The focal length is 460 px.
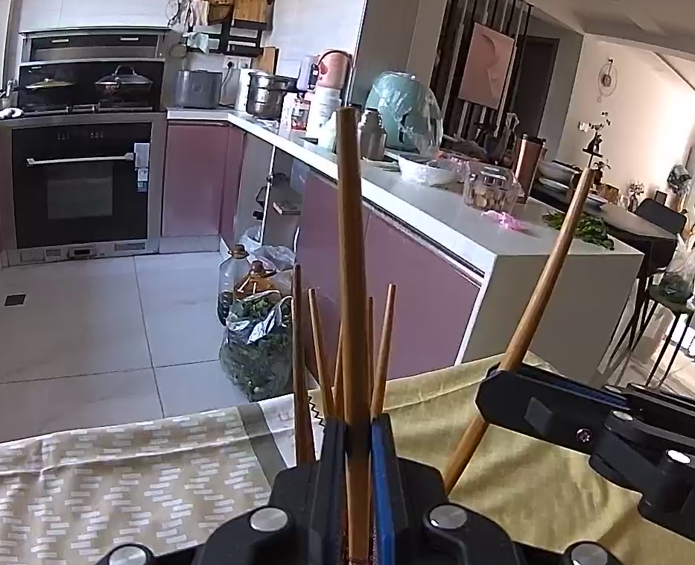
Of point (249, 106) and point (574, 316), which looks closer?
point (574, 316)

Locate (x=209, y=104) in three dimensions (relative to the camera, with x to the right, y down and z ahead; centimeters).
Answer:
(-74.8, -97.6, 229.8)

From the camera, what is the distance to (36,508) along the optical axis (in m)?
0.267

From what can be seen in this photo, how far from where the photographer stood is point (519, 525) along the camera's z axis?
34.7 cm

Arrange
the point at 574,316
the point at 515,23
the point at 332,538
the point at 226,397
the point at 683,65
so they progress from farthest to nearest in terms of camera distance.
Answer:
1. the point at 683,65
2. the point at 515,23
3. the point at 226,397
4. the point at 574,316
5. the point at 332,538

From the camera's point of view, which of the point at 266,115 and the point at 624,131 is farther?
the point at 624,131

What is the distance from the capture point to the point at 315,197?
1.416 m

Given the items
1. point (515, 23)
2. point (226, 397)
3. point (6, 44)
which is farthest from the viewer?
point (515, 23)

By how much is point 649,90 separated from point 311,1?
15.347ft

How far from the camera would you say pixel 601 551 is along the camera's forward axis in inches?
2.40

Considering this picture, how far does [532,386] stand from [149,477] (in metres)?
0.323

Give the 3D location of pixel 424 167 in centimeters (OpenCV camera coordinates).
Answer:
(19.5, -29.6, 114.1)

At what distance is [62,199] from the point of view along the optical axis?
6.590ft

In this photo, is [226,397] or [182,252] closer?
[226,397]

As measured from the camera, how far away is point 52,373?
4.597ft

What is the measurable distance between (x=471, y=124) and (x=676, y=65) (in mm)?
3181

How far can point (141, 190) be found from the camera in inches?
86.97

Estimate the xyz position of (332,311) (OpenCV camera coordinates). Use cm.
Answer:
(-4.4, 8.4, 135.4)

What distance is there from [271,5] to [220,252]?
5.257 feet

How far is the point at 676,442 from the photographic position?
10.3 centimetres

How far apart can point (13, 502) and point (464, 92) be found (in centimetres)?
385.0

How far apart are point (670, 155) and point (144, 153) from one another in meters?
6.527

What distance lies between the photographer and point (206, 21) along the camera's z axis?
234.8cm
